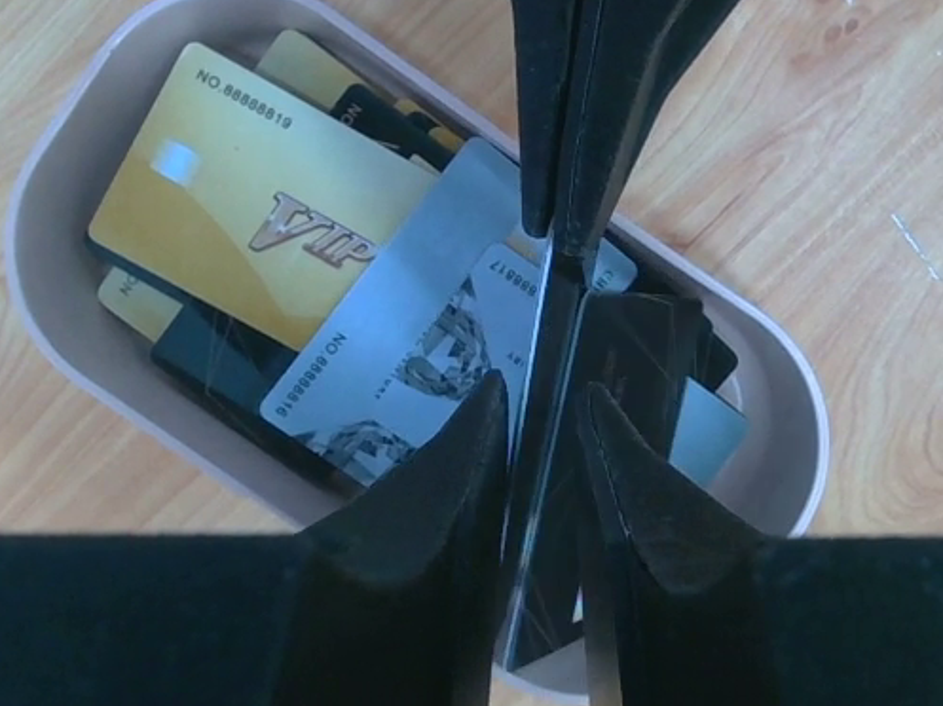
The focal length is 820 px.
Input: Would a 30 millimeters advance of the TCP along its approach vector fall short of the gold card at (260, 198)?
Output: yes
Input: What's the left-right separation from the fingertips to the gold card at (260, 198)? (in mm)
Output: left 71
